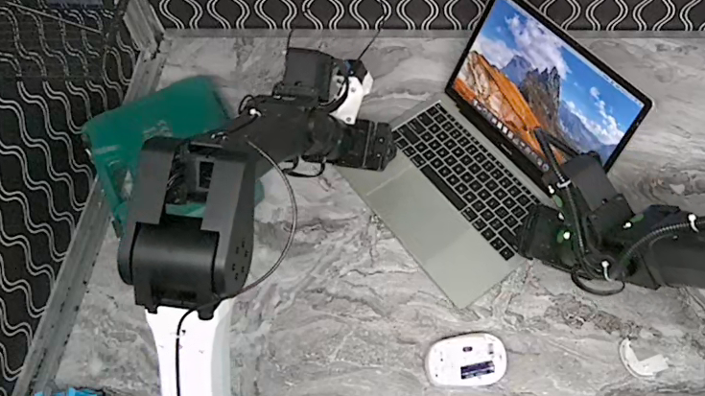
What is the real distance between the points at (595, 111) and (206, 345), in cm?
57.2
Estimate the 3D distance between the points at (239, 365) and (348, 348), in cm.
13.4
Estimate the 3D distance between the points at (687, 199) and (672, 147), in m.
0.09
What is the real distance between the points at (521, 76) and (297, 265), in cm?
40.8
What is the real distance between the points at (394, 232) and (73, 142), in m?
0.48
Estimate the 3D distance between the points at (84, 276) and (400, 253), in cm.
42.9
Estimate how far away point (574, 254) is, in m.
0.81
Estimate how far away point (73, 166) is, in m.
1.04
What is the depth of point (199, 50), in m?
1.21
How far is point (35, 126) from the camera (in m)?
0.95
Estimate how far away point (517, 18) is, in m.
1.03
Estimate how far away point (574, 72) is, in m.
0.97
